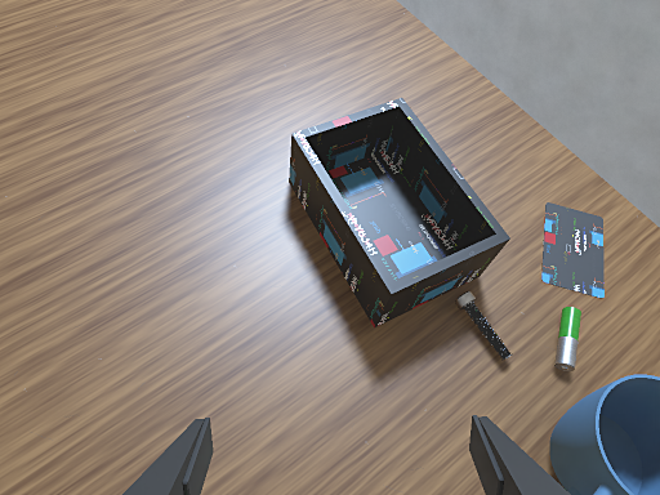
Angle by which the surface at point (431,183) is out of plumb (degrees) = 0 degrees
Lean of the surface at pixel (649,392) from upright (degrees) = 2 degrees
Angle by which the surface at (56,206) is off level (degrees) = 0 degrees
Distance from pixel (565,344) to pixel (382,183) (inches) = 7.8 inches
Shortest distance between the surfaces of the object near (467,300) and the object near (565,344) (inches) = 1.3 inches
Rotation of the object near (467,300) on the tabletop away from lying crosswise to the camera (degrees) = 59 degrees
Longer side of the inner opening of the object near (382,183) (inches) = 5.4 inches
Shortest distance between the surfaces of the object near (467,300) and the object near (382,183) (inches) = 0.4 inches
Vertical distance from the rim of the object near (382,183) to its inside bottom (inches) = 2.2 inches
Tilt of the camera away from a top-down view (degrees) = 30 degrees
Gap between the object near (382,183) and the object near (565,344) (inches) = 2.7 inches
